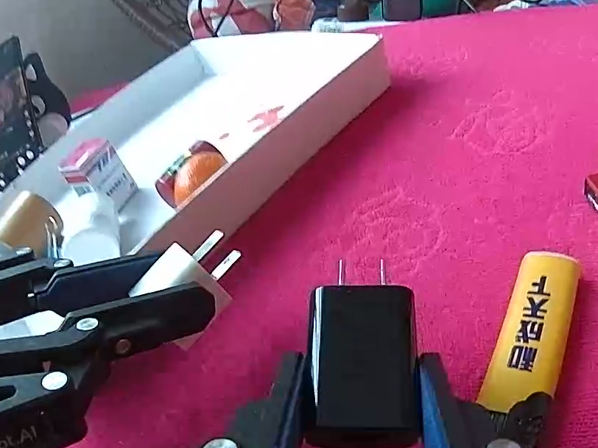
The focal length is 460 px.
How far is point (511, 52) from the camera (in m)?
0.31
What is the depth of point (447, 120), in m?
0.27
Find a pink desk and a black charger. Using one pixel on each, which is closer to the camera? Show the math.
Pink desk: pixel (513, 103), depth ≈ 26.0 cm
Black charger: pixel (364, 362), depth ≈ 11.3 cm
Depths: 11.3 < 26.0
Answer: black charger
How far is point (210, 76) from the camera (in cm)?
43.8
